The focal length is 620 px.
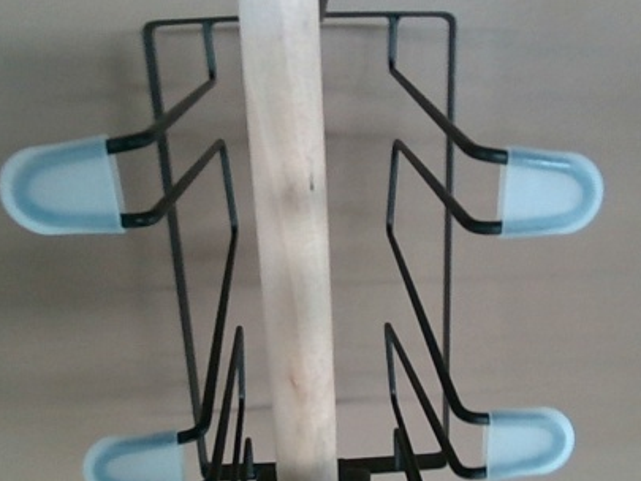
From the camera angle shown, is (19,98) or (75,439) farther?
(75,439)

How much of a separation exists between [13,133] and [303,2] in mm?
265

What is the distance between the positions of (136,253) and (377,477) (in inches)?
9.01

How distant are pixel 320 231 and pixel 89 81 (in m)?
0.241

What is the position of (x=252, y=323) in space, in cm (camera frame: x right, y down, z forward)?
(-4.2, 5.2, 38.2)

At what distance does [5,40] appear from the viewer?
1.014 ft

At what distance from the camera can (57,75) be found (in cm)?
31.7

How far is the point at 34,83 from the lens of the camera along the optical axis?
0.318 metres

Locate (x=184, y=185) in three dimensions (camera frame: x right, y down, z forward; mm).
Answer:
(-69, -27, 319)

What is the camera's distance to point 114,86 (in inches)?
12.68

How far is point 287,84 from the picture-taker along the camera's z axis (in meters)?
0.116

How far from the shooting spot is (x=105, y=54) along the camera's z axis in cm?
31.6

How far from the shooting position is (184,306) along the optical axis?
37.4 cm

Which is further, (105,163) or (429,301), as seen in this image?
(429,301)

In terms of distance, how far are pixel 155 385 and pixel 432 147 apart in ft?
0.748

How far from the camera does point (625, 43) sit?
1.107 feet

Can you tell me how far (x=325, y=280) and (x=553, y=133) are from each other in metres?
0.272

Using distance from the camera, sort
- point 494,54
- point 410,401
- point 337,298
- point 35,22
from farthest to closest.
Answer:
1. point 410,401
2. point 337,298
3. point 494,54
4. point 35,22

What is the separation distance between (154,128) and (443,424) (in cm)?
28.1

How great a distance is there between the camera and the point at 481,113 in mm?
345

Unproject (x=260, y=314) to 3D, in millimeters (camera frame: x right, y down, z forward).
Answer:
(-37, 46, 381)

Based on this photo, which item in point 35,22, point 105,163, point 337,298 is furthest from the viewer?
point 337,298

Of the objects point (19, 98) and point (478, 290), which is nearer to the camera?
point (19, 98)
